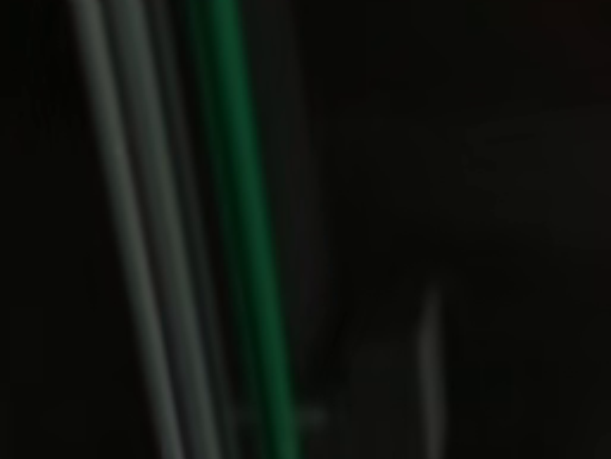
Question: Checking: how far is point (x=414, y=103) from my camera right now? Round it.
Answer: 98 inches

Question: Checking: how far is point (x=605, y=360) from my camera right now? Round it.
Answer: 105 inches

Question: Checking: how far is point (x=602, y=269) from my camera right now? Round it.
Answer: 102 inches

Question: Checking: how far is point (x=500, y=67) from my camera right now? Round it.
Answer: 96 inches

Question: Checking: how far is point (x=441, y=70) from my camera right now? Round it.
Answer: 96 inches

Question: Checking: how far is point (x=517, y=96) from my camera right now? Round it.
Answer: 96 inches

